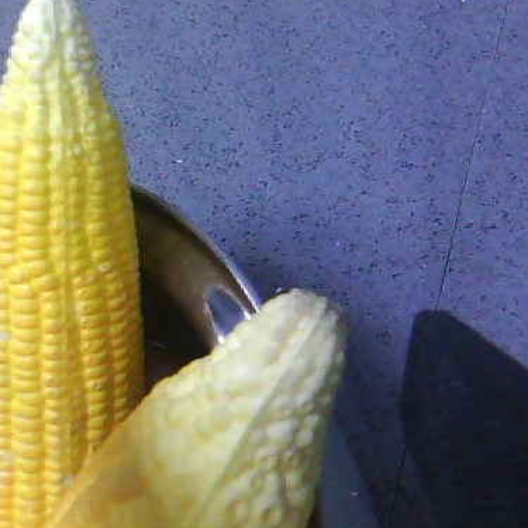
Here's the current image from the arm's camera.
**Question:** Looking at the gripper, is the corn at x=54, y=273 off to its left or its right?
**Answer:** left

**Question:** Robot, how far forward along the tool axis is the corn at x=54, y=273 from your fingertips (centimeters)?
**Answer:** 6.0 cm

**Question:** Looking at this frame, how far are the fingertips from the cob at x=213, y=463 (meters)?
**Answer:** 0.017 m

